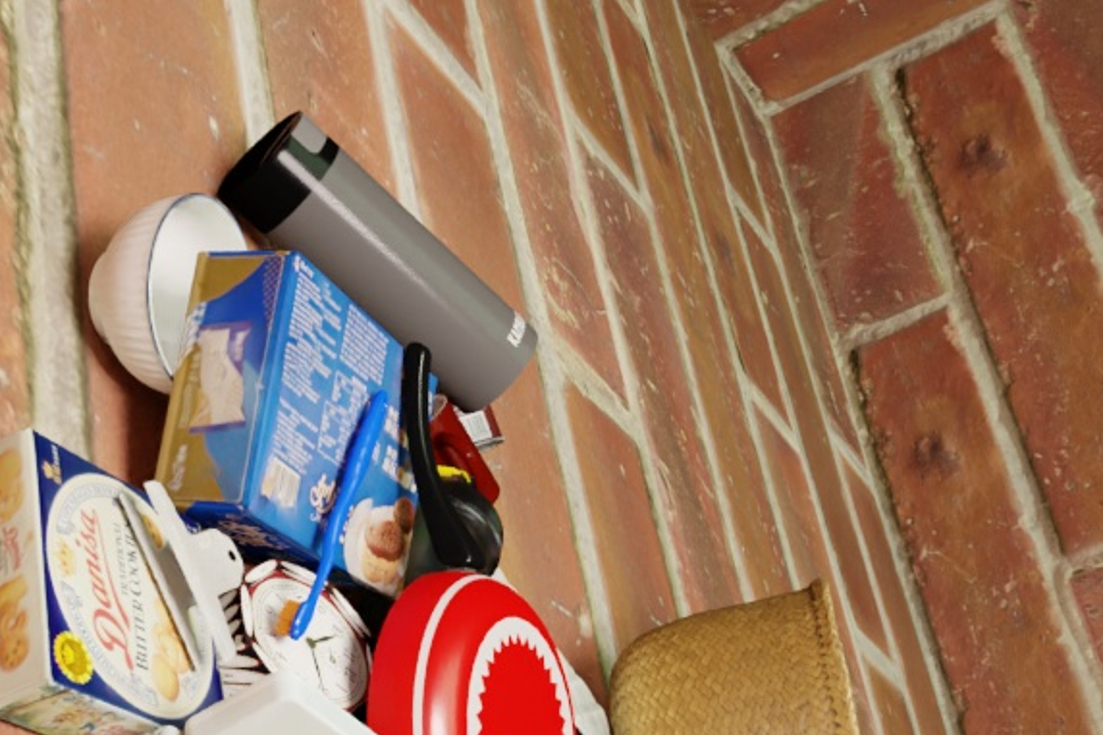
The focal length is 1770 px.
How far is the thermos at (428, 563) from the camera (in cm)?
119.3
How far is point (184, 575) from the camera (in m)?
0.905
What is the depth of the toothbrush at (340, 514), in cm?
102.4
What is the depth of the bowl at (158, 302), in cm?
103.5
